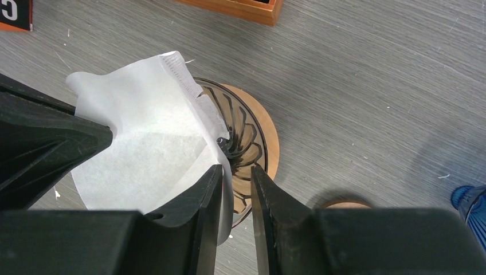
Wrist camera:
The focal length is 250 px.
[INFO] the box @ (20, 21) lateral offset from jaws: Left 31 cm
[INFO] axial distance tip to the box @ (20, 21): 27 cm
